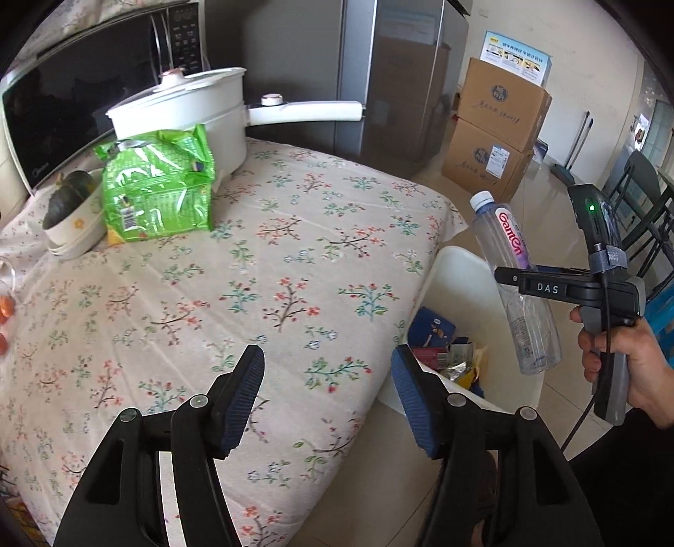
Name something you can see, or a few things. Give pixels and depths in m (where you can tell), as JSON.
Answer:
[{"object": "floral tablecloth", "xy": [252, 274], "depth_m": 0.266}, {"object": "white trash bin", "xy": [458, 274], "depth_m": 0.403}, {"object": "microwave", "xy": [84, 105]}, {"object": "green snack bag", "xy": [160, 189], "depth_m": 0.264}, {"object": "white pot", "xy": [185, 113], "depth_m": 0.242}, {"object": "yellow wrapper", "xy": [470, 376], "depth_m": 0.402}]

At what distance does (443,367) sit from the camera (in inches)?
17.27

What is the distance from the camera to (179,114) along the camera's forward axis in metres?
0.239

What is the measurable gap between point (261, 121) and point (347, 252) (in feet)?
0.923

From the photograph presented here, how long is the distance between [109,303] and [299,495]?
0.293 meters

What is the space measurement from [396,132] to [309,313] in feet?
2.069

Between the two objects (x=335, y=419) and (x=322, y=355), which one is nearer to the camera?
(x=335, y=419)

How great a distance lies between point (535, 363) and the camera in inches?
8.14

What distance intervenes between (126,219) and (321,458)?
36.9 cm

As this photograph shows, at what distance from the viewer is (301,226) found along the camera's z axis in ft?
1.028

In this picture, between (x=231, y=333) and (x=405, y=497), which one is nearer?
(x=231, y=333)

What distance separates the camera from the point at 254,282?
259 millimetres

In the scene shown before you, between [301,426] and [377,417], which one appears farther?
[377,417]

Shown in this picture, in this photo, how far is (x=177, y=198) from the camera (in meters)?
0.274

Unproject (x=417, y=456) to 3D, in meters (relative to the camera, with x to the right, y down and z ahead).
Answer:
(0.175, 0.345, 0.410)

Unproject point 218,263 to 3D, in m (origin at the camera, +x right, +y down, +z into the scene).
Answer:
(-0.125, -0.023, 0.272)

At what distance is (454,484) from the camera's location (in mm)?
41

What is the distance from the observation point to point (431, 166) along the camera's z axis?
108.0cm
